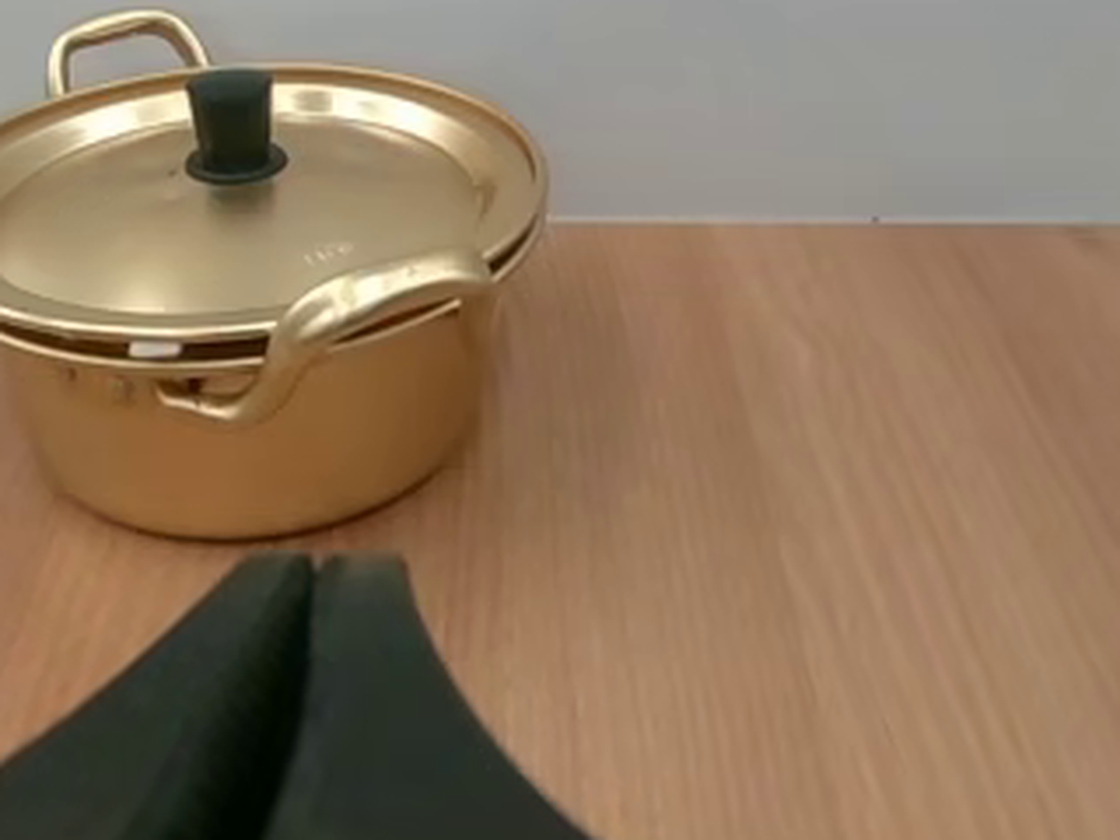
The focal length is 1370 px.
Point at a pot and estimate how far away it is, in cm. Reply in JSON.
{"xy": [229, 278], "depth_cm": 31.6}
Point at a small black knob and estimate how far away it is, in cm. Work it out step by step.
Location: (229, 103)
Endpoints: (236, 71), (236, 183)
Span in the image = 183 - 71 = 112 px
Real span ≈ 3.0 cm
Distance = focal length * real span / span in the image = 1370 * 3.0 / 112 = 36.7 cm
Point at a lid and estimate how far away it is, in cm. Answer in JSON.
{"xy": [152, 208], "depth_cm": 34.9}
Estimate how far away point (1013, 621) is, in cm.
31.9
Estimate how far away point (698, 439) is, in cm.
38.7
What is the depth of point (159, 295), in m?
0.310
